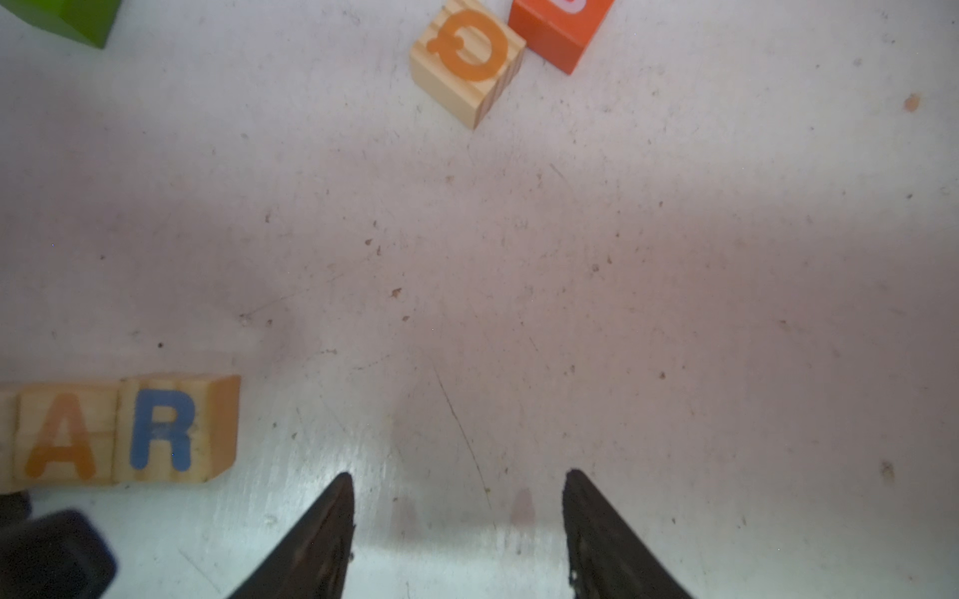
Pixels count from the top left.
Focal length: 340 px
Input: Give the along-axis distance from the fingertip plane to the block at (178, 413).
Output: about 1.9 cm
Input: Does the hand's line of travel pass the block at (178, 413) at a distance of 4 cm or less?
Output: no
